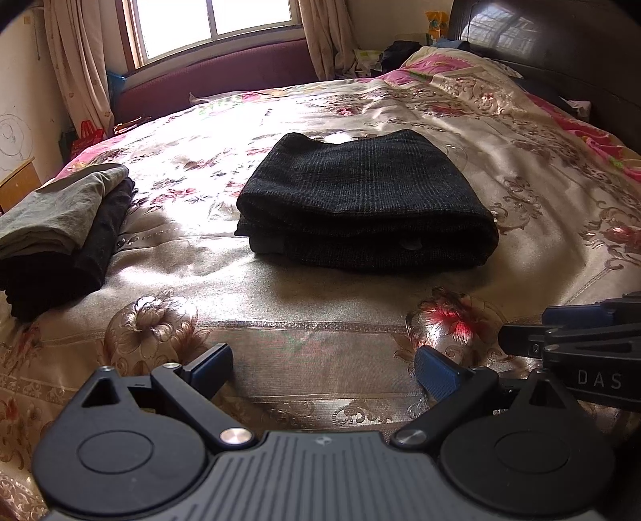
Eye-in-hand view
Operator: So how far away from us is point 435,209 in this picture? Tell me briefly.
Robot: Close to 213 millimetres.
Operator: Need the farther of point 302,211 and point 550,142 from the camera. Answer in a sentence.
Robot: It's point 550,142.
Operator: Where in the image do you see a shiny beige floral bedspread, and how far from the camera (in millimetres)?
Robot: 280,304, 198 millimetres
